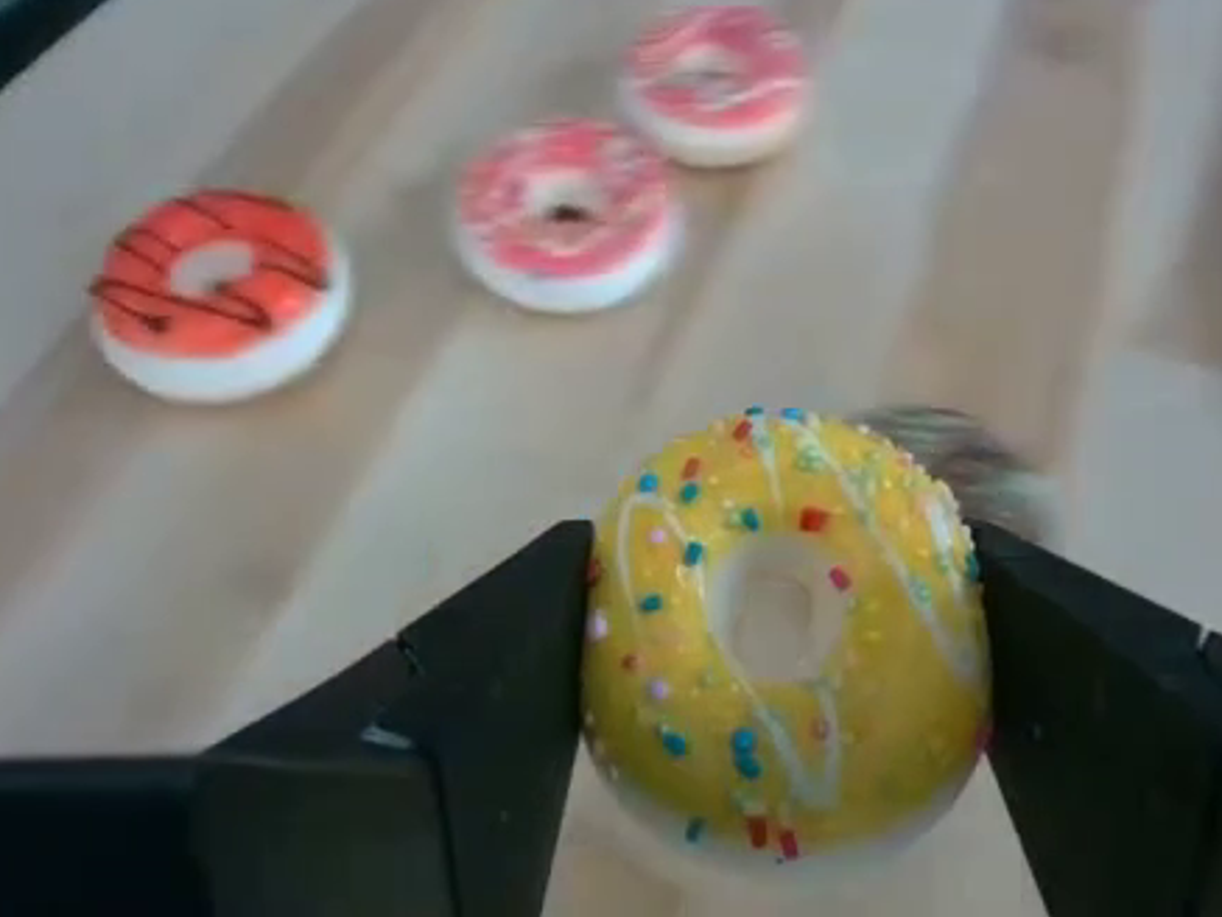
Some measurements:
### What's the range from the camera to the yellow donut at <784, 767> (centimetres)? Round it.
9 centimetres

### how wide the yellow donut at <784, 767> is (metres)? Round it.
0.04 metres

